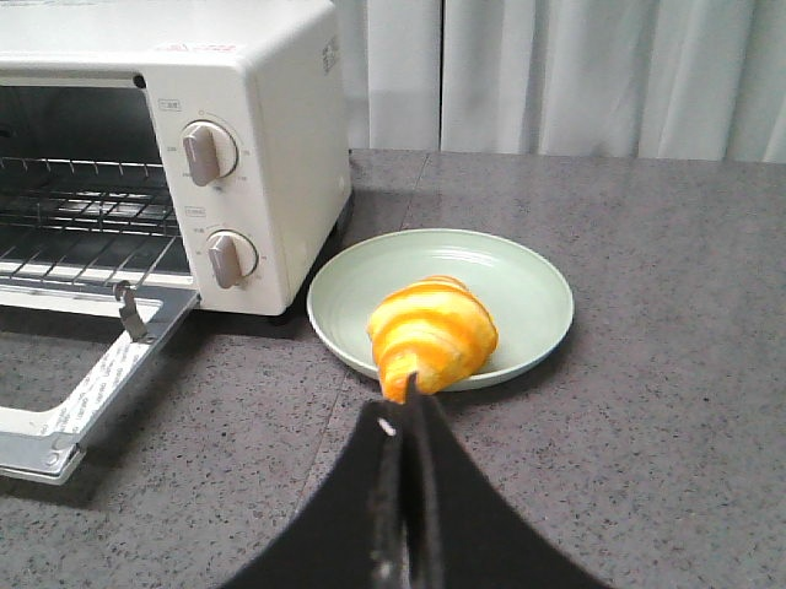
is the gripper right of the bread
a. No
b. Yes
a
What's the camera depth reading for the bread?
a. 356 mm
b. 89 mm
c. 178 mm
a
